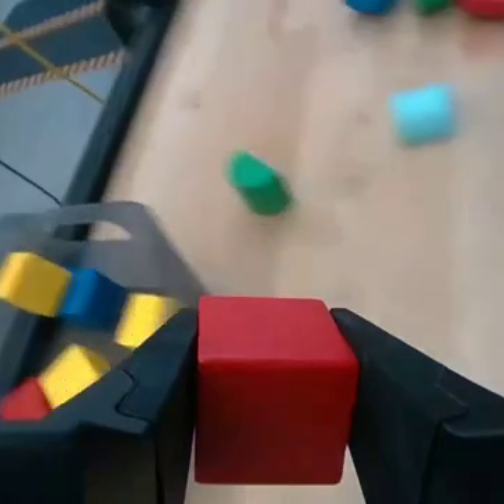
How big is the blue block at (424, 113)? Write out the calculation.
Real span ≈ 3.1 cm
Endpoints: (419, 88), (430, 141)
Apparent span = √((430 − 419)² + (141 − 88)²) = 54 px
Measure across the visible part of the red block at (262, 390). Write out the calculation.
Real span ≈ 2.8 cm
Endpoints: (199, 389), (355, 393)
Apparent span = √((355 − 199)² + (393 − 389)²) = 156 px
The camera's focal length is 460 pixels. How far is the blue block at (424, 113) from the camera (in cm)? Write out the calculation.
Depth = focal length × real span ÷ apparent span = 460 × 3.1 ÷ 54 = 26.4 cm
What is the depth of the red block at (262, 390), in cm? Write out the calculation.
Depth = focal length × real span ÷ apparent span = 460 × 2.8 ÷ 156 = 8.3 cm
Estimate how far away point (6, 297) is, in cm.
25.5
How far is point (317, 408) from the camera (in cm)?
8.2
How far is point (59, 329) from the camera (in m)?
0.31
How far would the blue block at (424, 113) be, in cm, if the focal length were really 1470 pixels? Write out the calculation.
Depth = focal length × real span ÷ apparent span = 1470 × 3.1 ÷ 54 = 84.4 cm
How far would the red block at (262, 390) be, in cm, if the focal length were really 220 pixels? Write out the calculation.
Depth = focal length × real span ÷ apparent span = 220 × 2.8 ÷ 156 = 3.9 cm
